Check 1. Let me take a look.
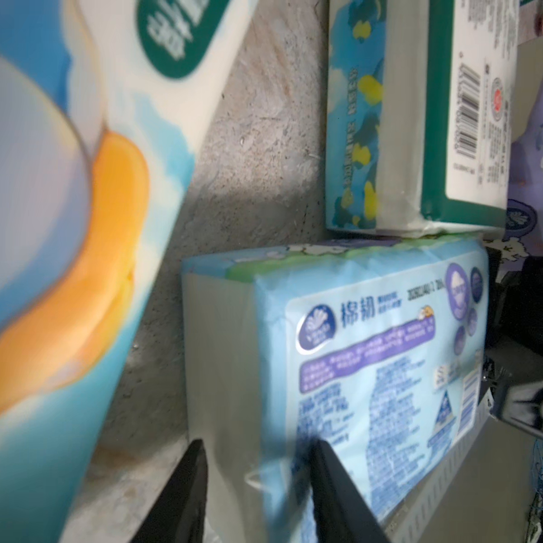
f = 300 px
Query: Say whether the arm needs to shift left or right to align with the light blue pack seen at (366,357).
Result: Right
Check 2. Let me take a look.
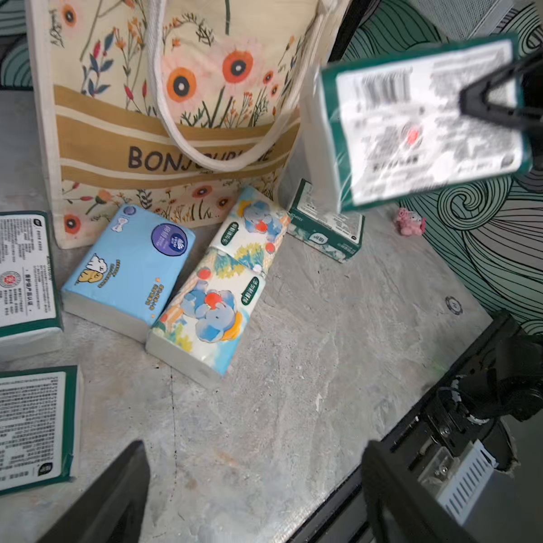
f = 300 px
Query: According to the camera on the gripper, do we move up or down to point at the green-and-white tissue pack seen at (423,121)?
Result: Up
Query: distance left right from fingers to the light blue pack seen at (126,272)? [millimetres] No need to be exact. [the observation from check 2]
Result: 142 millimeters left
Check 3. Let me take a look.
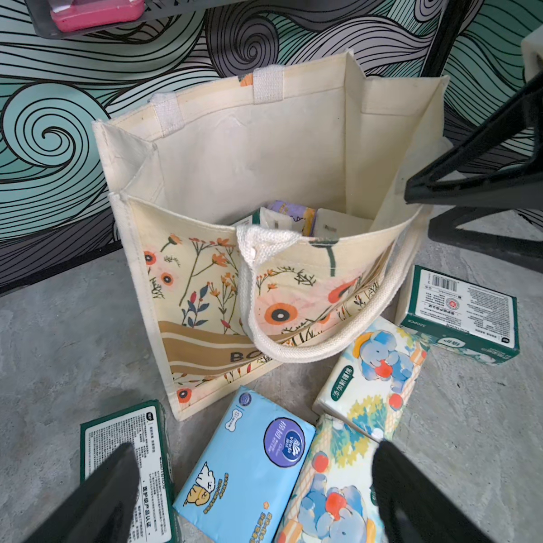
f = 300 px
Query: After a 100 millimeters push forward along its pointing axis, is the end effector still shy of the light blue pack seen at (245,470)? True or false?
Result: True
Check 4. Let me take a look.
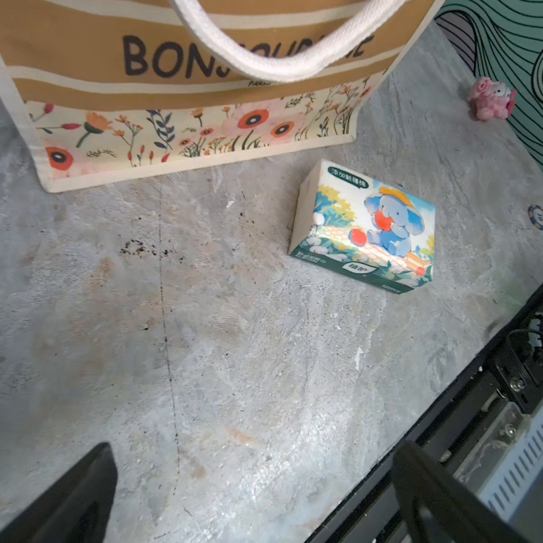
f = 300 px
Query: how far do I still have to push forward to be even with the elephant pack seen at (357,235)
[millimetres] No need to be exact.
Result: 219 millimeters
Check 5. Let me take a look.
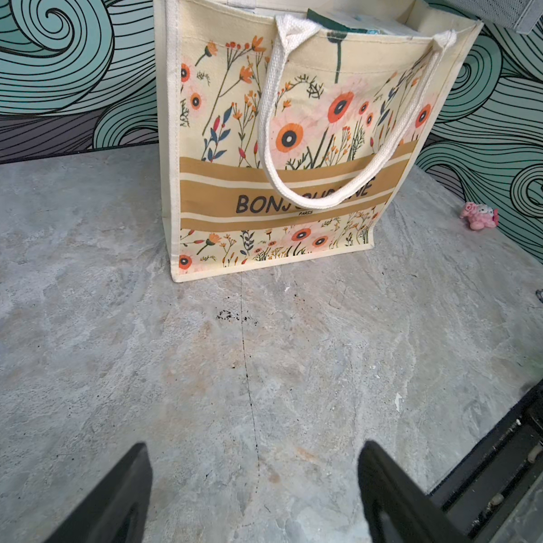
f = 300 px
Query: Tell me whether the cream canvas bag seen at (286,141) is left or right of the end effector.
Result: Right
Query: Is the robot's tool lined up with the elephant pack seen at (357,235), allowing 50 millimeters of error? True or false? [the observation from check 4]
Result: False
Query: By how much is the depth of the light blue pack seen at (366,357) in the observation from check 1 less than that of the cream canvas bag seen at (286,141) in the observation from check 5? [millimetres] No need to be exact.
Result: 211 millimeters
